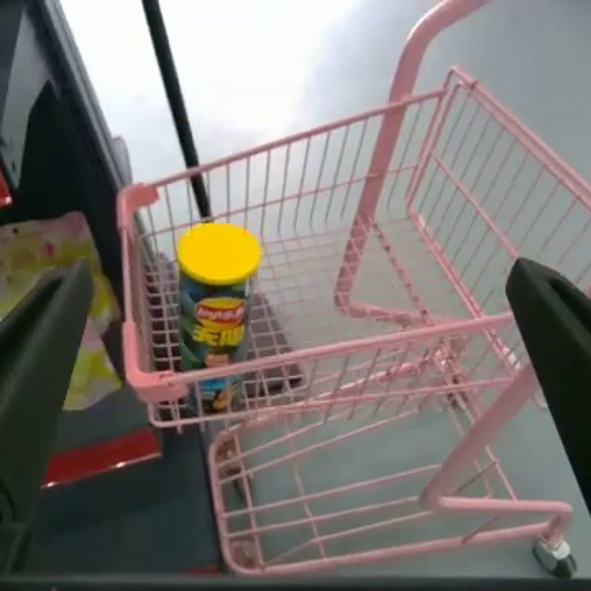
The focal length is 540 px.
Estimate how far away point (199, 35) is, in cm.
244.0
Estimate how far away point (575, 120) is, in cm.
203.8
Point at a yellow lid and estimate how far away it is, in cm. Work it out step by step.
Location: (219, 248)
Opposite edges: (180, 249), (260, 258)
Size in pixels = √((260 - 180)² + (258 - 249)²) = 81 px
True size ≈ 6.6 cm
Distance = focal length × true size / size in pixels = 540 × 6.6 / 81 = 44.0 cm
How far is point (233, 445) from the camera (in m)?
1.12
